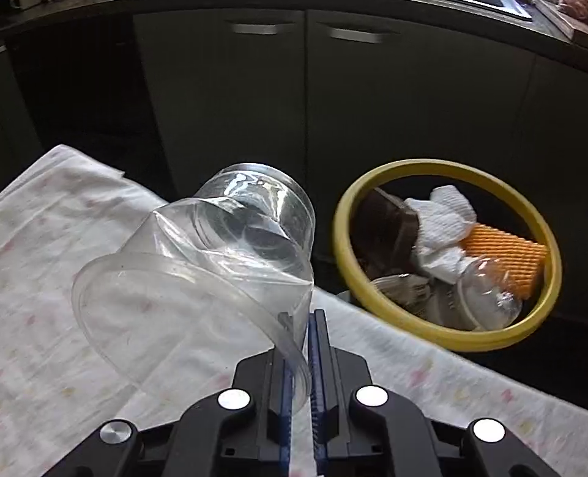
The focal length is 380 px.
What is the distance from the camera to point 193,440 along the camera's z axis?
6.3 centimetres

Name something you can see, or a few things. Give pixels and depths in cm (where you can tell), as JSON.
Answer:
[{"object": "yellow-rimmed bin", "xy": [550, 272], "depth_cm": 28.9}, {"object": "clear plastic cup", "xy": [199, 259]}]

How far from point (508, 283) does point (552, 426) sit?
0.139 m

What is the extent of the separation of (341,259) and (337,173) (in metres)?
0.519

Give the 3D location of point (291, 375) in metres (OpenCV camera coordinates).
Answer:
(-0.001, 0.035, 0.091)

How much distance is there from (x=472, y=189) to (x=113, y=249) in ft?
1.204

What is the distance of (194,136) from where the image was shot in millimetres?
858

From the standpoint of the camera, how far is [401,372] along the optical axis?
0.196m

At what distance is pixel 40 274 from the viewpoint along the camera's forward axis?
0.787ft

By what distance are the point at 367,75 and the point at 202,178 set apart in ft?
1.729

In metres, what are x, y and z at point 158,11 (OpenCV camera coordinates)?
(-0.274, -0.458, 0.623)

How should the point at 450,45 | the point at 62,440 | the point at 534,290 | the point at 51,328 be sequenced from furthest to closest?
the point at 450,45, the point at 534,290, the point at 51,328, the point at 62,440

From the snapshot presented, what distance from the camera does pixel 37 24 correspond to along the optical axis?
712 mm

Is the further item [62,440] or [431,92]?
[431,92]

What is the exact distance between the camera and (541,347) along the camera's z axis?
0.825m

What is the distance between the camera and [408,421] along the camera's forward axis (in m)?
0.067

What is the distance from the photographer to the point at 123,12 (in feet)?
2.110

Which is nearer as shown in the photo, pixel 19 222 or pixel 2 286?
pixel 2 286
